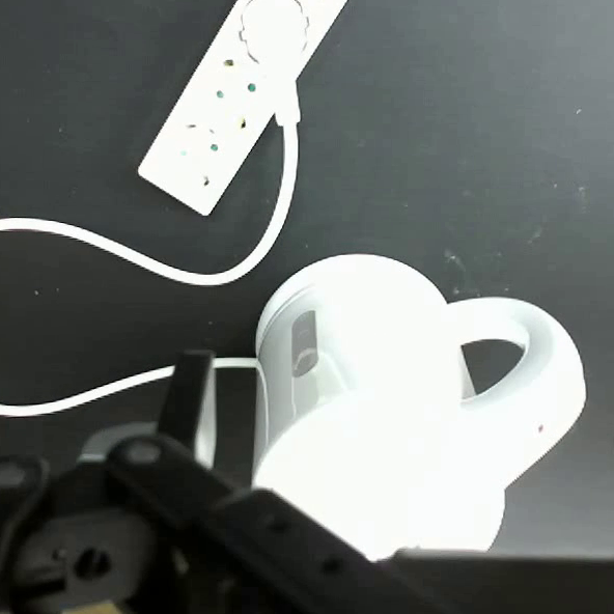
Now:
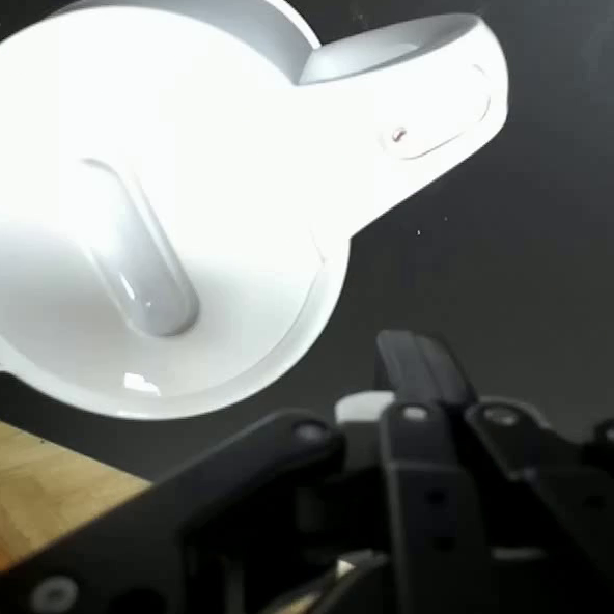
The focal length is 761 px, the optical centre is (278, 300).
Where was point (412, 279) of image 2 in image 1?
hidden
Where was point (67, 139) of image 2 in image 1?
[334, 469]
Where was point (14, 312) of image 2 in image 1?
hidden
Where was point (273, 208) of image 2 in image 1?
[458, 479]
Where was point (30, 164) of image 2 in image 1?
[316, 485]
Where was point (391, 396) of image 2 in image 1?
on the gripper
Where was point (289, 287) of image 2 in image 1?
[478, 517]
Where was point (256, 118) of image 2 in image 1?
[438, 436]
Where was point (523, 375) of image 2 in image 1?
out of view
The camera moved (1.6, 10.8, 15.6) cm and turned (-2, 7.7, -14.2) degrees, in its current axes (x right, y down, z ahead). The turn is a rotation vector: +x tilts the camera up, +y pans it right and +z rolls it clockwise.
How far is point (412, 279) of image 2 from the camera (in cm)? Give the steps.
Same point in image 1: hidden, so can't triangulate
Depth ≈ 41.5 cm
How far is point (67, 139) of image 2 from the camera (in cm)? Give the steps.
Same point in image 1: (334, 469)
Lens distortion: small
Without the rotation = (334, 469) rotated by (2, -7.7, 14.2) degrees = (193, 438)
Parallax in y = 438 - 139 = 299 px
Pixels from centre = 438 - 300 = 138 px
Depth = (focal length × move down - pixels from centre × move ahead) / parallax = (761 × 10.8 - 138 × 15.6) / 299 = (8218.8 - 2152.8) / 299 = 6066 / 299 = 20.3 cm
